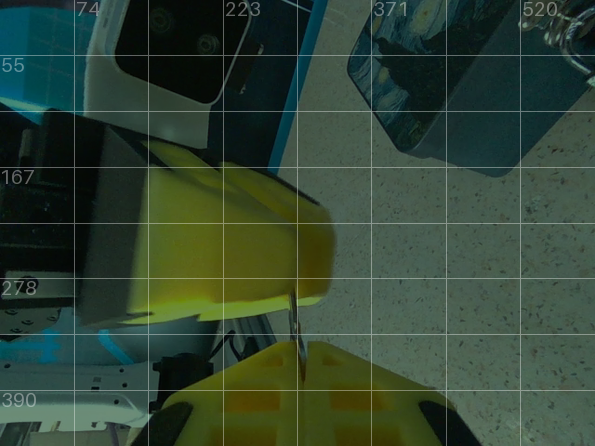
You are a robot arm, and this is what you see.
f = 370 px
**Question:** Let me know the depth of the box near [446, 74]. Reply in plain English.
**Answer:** The depth at the box near [446, 74] is 18 cm.

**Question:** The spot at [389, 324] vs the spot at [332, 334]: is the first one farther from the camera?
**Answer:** no

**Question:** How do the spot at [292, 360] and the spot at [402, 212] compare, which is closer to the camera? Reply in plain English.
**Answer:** Between the spot at [292, 360] and the spot at [402, 212], the lens is nearest to the spot at [292, 360].

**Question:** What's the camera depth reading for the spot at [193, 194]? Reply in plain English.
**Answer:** From where the picture was taken, the spot at [193, 194] is about 8 cm away.

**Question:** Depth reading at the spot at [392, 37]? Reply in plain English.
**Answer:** The spot at [392, 37] is at a depth of 23 cm.

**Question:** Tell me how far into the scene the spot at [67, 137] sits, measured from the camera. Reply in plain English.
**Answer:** Measured from the camera, the spot at [67, 137] is 11 cm away.

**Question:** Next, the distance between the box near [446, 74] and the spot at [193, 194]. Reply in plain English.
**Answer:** Between the box near [446, 74] and the spot at [193, 194], the distance is 15 cm.

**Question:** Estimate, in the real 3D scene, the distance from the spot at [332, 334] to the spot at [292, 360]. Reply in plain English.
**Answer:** The segment joining the spot at [332, 334] and the spot at [292, 360] has a length of 31 cm.

